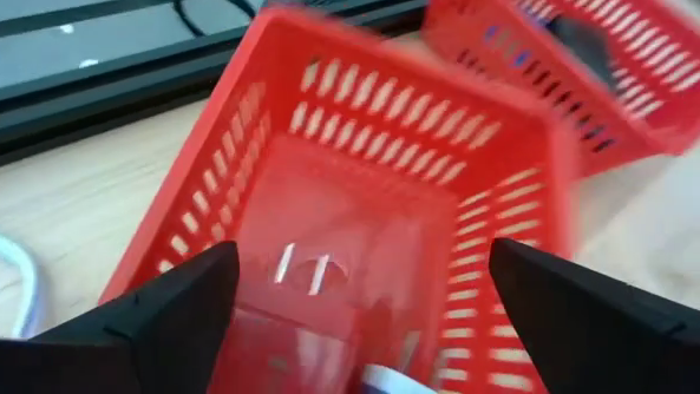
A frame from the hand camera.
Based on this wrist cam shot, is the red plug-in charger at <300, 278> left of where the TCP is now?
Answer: Yes
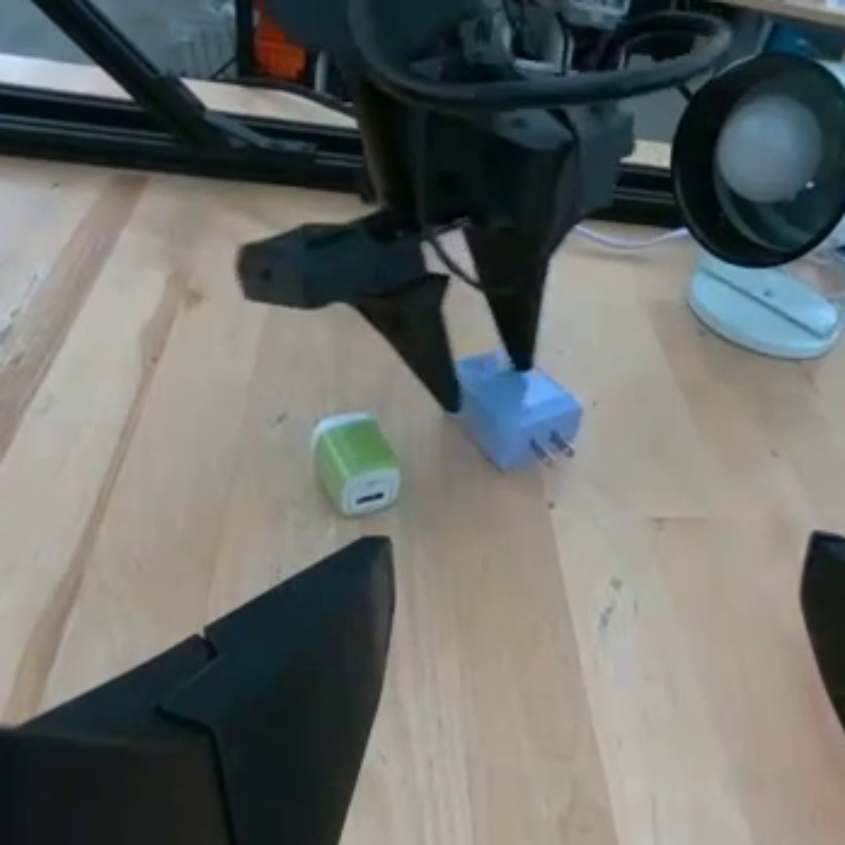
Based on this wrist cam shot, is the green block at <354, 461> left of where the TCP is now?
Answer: Yes
